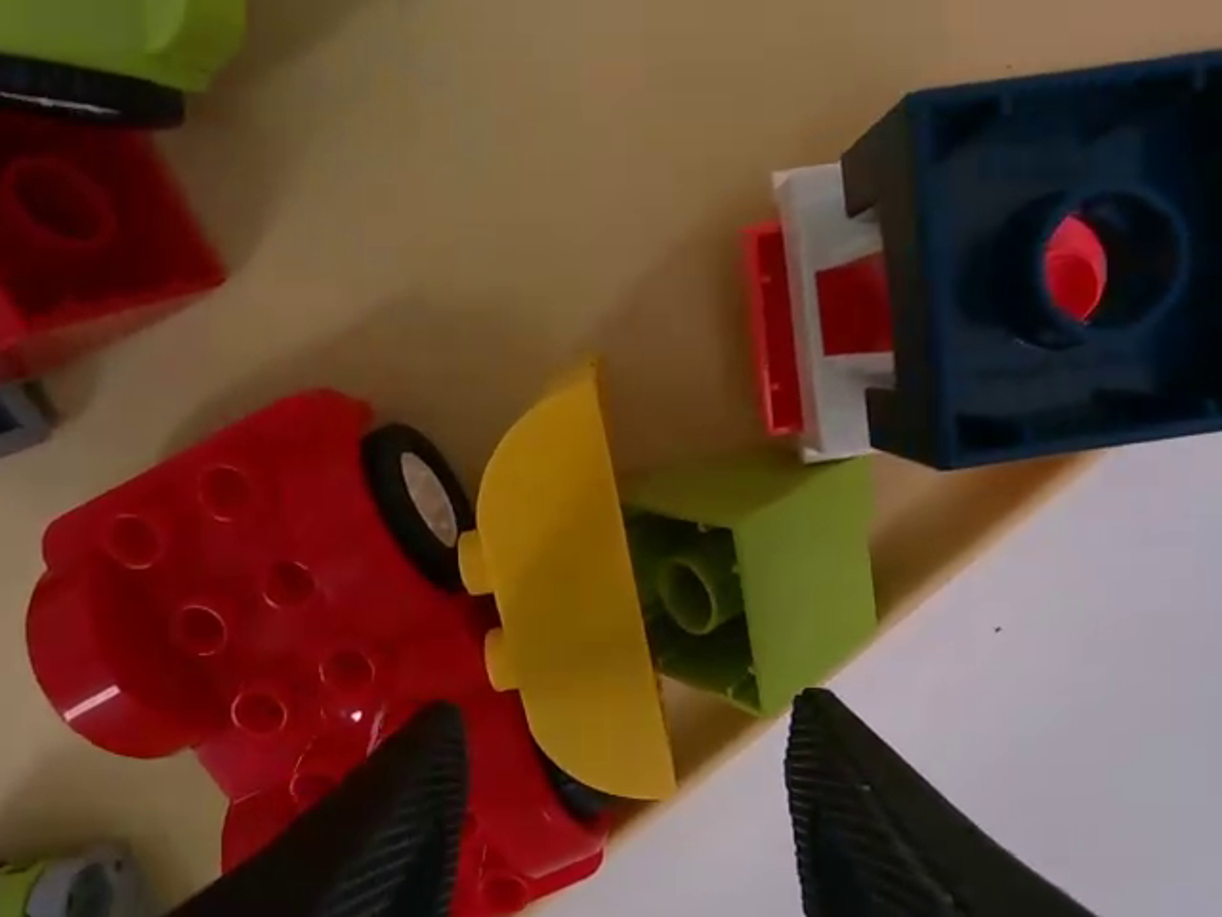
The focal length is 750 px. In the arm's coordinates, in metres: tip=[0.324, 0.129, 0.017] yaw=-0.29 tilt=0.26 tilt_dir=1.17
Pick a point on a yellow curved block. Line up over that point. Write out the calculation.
Yellow curved block: pixel (575, 612)
Going straight down, the gripper lands at: (628, 685)
Error right in the picture ≈ -0.007 m
Error up in the picture ≈ 0.012 m
Picture right, in the arm's axes = (cos(yaw), sin(yaw)) = (cos(-0.29), sin(-0.29)) = (0.958, -0.286)
Picture up, in the arm's axes = (-sin(yaw), cos(yaw)) = (0.286, 0.958)
Move = error right × picture right + error up × picture up = -0.007 × (0.958, -0.286) + 0.012 × (0.286, 0.958) = (-0.003, 0.013) m
Goal = tip + move = (0.324, 0.129) + (-0.003, 0.013) = (0.321, 0.142) m
Length of the move = √((-0.003)² + 0.013²) = 0.013 m
Lined up before the move (within 0.02 m)? 0.013 < 0.02, so yes
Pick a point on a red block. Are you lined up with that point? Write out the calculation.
Red block: pixel (86, 230)
Going straight down, the gripper lands at: (628, 685)
Error right in the picture ≈ -0.077 m
Error up in the picture ≈ 0.066 m
Picture right, in the arm's axes = (cos(yaw), sin(yaw)) = (cos(-0.29), sin(-0.29)) = (0.958, -0.286)
Picture up, in the arm's axes = (-sin(yaw), cos(yaw)) = (0.286, 0.958)
Move = error right × picture right + error up × picture up = -0.077 × (0.958, -0.286) + 0.066 × (0.286, 0.958) = (-0.055, 0.085) m
Goal = tip + move = (0.324, 0.129) + (-0.055, 0.085) = (0.269, 0.214) m
Length of the move = √((-0.055)² + 0.085²) = 0.101 m
Lined up (within 0.02 m)? 0.101 ≥ 0.02, so no
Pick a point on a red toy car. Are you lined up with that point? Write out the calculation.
Red toy car: pixel (289, 595)
Going straight down, the gripper lands at: (628, 685)
Error right in the picture ≈ -0.050 m
Error up in the picture ≈ 0.012 m
Picture right, in the arm's axes = (cos(yaw), sin(yaw)) = (cos(-0.29), sin(-0.29)) = (0.958, -0.286)
Picture up, in the arm's axes = (-sin(yaw), cos(yaw)) = (0.286, 0.958)
Move = error right × picture right + error up × picture up = -0.050 × (0.958, -0.286) + 0.012 × (0.286, 0.958) = (-0.044, 0.026) m
Goal = tip + move = (0.324, 0.129) + (-0.044, 0.026) = (0.280, 0.155) m
Length of the move = √((-0.044)² + 0.026²) = 0.051 m
Lined up (within 0.02 m)? 0.051 ≥ 0.02, so no
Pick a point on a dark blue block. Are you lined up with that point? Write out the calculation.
Dark blue block: pixel (927, 287)
Going straight down, the gripper lands at: (628, 685)
Error right in the picture ≈ 0.026 m
Error up in the picture ≈ 0.056 m
Picture right, in the arm's axes = (cos(yaw), sin(yaw)) = (cos(-0.29), sin(-0.29)) = (0.958, -0.286)
Picture up, in the arm's axes = (-sin(yaw), cos(yaw)) = (0.286, 0.958)
Move = error right × picture right + error up × picture up = 0.026 × (0.958, -0.286) + 0.056 × (0.286, 0.958) = (0.041, 0.046) m
Goal = tip + move = (0.324, 0.129) + (0.041, 0.046) = (0.365, 0.175) m
Length of the move = √(0.041² + 0.046²) = 0.062 m
Lined up (within 0.02 m)? 0.062 ≥ 0.02, so no
